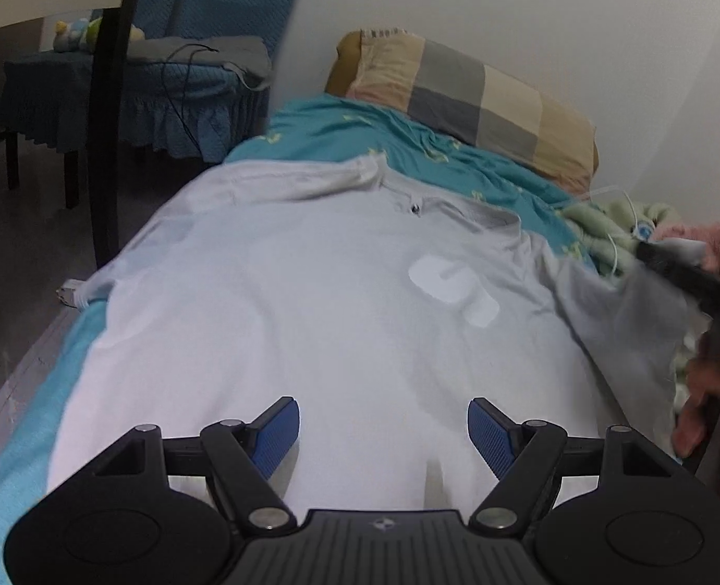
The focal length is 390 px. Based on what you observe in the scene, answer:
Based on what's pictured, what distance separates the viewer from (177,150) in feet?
2.89

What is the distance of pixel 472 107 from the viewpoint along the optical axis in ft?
2.82

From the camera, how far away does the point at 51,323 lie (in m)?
0.65

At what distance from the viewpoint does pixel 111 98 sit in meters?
0.56

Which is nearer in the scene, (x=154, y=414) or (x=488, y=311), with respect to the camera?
(x=154, y=414)

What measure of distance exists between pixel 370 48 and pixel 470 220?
0.72 meters

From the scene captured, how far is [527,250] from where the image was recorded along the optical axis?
18.50 inches

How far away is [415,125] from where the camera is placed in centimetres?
79.4

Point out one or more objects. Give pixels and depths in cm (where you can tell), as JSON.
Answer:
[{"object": "checked pillow", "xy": [474, 99], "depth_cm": 86.5}, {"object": "raised sleeve", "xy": [636, 324]}, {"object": "teal sheet", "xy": [380, 136], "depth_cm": 69.7}, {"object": "pale grey T-shirt", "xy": [328, 303], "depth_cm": 28.7}, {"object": "dark table leg", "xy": [109, 105], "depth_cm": 56.8}, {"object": "blue-covered chair", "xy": [172, 89], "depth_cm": 77.0}]

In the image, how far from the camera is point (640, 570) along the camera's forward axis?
0.04 meters

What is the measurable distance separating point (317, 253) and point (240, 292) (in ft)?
0.28

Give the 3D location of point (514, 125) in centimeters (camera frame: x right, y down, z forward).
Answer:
(38.3, -42.8, 87.2)

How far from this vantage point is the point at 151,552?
0.147 feet

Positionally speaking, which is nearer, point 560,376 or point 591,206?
point 560,376

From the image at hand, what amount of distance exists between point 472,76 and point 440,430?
3.134 ft

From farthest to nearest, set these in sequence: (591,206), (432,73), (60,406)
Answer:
(432,73)
(591,206)
(60,406)

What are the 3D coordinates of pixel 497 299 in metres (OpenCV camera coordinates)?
(0.134, 0.006, 0.366)

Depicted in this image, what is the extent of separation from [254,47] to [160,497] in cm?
123.9
